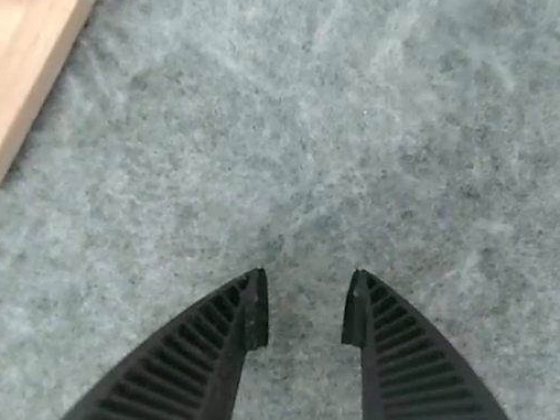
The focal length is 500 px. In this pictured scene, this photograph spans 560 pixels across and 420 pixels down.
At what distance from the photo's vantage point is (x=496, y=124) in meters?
0.146

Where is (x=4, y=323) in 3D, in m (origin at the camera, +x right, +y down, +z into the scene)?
(-0.073, 0.030, 0.138)

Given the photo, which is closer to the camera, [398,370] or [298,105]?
[398,370]

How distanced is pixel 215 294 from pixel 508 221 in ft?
0.296

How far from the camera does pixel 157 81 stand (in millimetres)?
140

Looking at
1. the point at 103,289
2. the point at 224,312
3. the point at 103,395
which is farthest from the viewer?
the point at 103,289

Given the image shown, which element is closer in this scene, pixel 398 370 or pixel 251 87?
pixel 398 370

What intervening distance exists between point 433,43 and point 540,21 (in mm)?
34

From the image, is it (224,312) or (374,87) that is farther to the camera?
(374,87)

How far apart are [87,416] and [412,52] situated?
12.2cm

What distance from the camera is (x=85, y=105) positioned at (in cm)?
13.9

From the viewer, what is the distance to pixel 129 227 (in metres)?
0.139

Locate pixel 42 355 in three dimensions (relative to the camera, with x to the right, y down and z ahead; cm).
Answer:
(-6.4, 3.9, 13.8)

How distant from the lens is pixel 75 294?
0.138 metres

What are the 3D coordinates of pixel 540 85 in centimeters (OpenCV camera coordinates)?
(7.8, -3.8, 14.6)

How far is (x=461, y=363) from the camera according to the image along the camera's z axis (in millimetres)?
94

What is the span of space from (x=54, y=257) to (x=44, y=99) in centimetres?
4.2

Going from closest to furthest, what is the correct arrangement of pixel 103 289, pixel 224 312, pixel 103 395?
1. pixel 103 395
2. pixel 224 312
3. pixel 103 289

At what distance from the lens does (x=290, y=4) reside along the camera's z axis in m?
0.141

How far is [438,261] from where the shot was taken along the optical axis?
0.144 meters

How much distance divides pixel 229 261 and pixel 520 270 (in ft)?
0.284

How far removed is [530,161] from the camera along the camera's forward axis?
0.481 ft

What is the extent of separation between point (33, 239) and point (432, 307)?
113 millimetres
